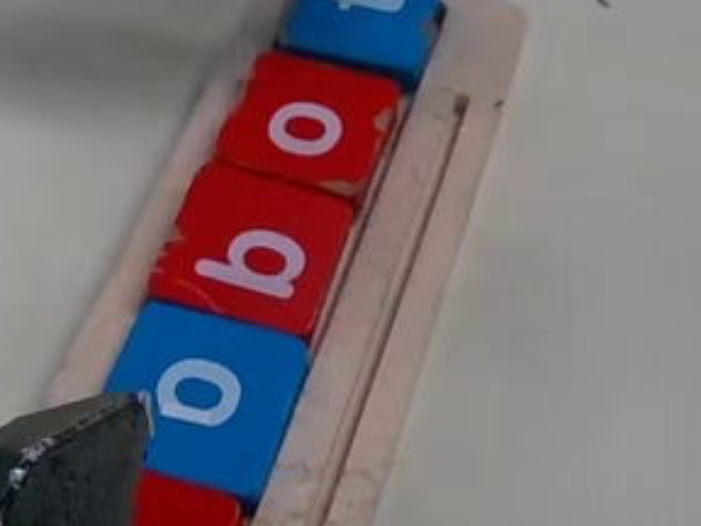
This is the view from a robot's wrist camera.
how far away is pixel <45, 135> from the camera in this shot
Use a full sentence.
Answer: In this image, the depth of pixel <45, 135> is roughly 8.0 inches.
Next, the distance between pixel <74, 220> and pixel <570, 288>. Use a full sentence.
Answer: Pixel <74, 220> and pixel <570, 288> are 3.9 inches apart.
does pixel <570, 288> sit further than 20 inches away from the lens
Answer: nope
